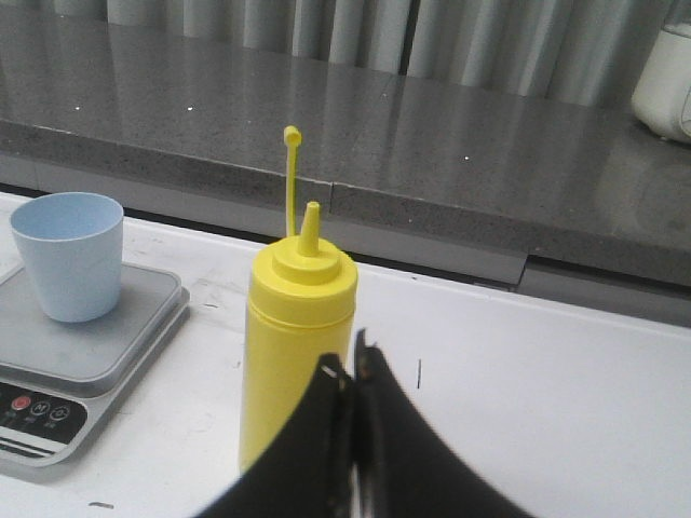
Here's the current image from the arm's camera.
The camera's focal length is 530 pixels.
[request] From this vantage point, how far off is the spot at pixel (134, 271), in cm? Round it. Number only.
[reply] 48
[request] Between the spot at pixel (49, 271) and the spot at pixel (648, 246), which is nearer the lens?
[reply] spot at pixel (49, 271)
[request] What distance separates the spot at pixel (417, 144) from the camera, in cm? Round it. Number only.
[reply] 73
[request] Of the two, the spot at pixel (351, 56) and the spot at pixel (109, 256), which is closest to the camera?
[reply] spot at pixel (109, 256)
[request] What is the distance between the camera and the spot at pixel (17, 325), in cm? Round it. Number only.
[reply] 41
